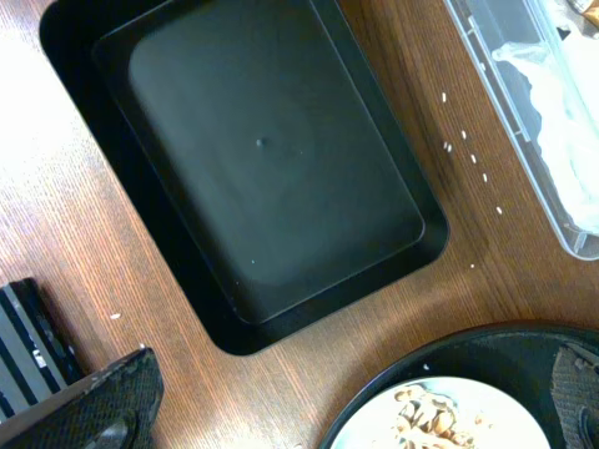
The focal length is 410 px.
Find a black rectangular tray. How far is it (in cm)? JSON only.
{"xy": [225, 91], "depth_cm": 30.8}
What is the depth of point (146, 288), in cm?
32.1
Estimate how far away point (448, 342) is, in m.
0.321
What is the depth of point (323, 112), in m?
0.312
